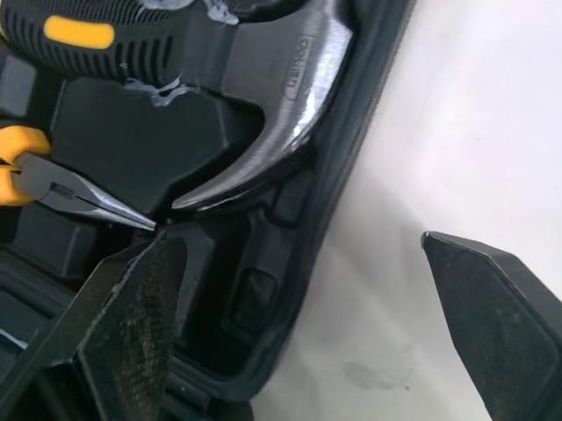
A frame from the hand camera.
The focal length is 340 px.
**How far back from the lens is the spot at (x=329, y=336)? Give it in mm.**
Approximately 125mm.

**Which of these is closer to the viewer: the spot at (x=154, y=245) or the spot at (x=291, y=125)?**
The spot at (x=154, y=245).

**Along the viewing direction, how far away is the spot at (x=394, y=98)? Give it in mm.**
Approximately 118mm.

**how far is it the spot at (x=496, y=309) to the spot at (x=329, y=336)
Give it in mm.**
Approximately 68mm.

